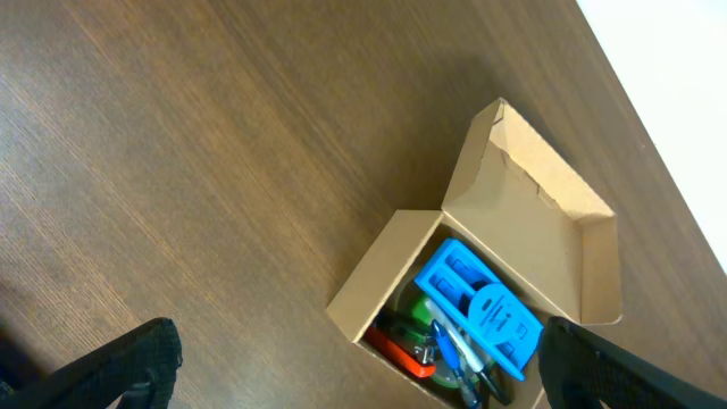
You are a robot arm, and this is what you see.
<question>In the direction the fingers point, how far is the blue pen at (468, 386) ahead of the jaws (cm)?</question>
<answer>about 16.4 centimeters</answer>
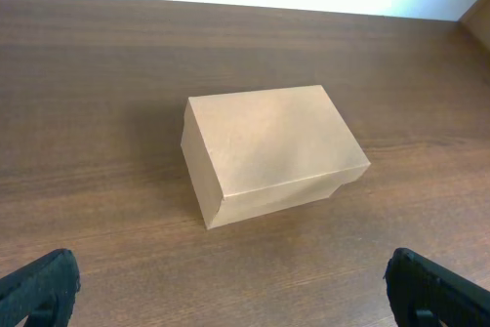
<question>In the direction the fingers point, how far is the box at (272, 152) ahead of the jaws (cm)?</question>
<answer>about 25.4 centimeters</answer>
